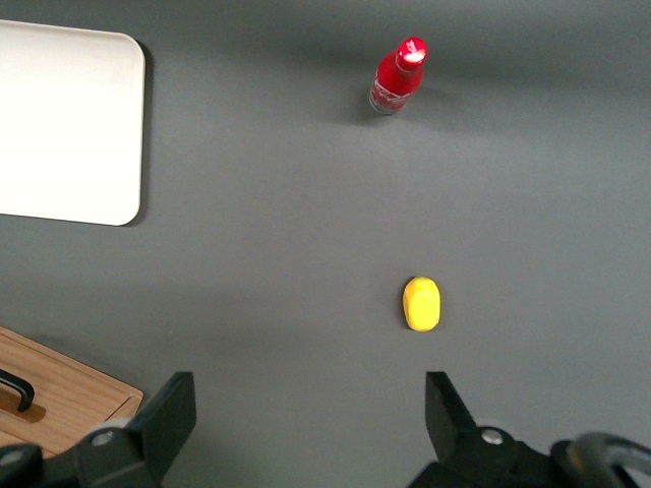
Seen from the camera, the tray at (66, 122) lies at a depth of 22.0 inches.
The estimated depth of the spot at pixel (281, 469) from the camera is 25.0 inches.
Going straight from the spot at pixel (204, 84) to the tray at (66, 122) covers 8.2 inches.
